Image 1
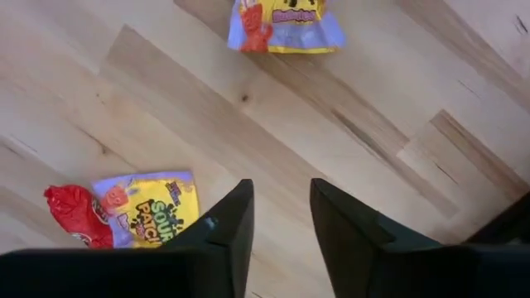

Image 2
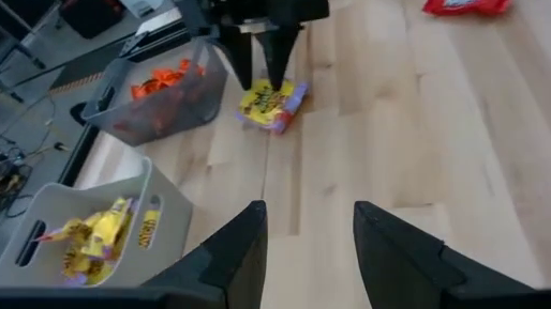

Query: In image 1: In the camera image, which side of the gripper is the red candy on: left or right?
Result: left
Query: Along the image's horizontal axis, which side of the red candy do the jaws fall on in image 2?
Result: left
